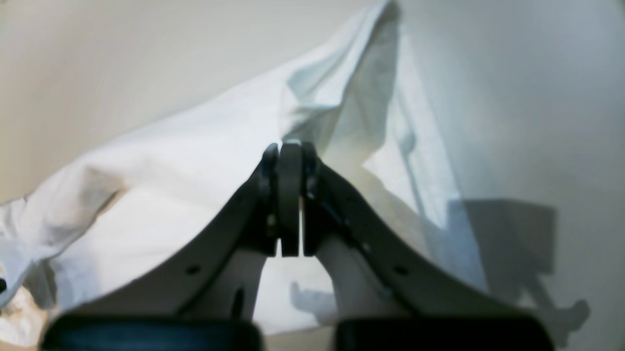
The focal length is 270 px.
Give the depth of the spot at pixel (599,261) relative to the camera. (in centimeters) Leave out the unit. 12.8
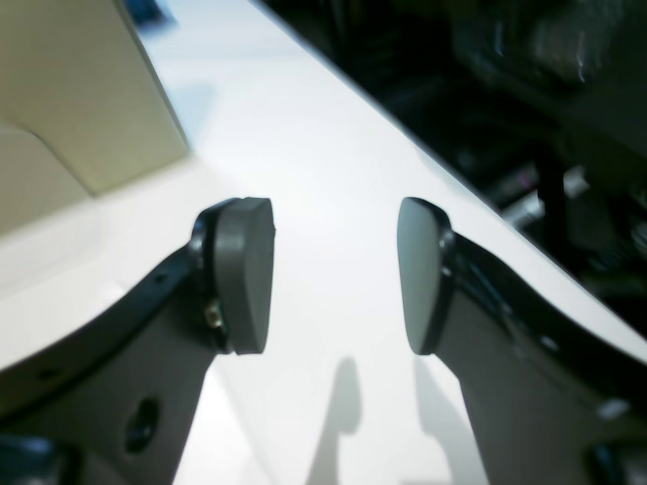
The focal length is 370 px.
Give the depth of the spot at pixel (534,332) relative to the camera. (in centimeters) Leave out the unit. 5.9
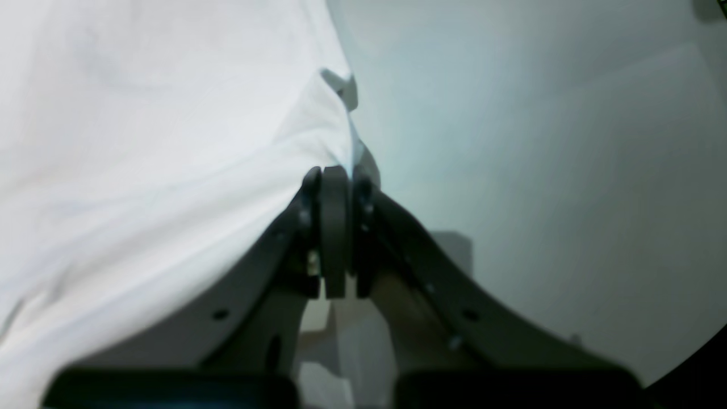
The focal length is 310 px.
Give the depth of the spot at pixel (689,340) relative to the camera. (in centimeters) Leave out the unit. 16.3
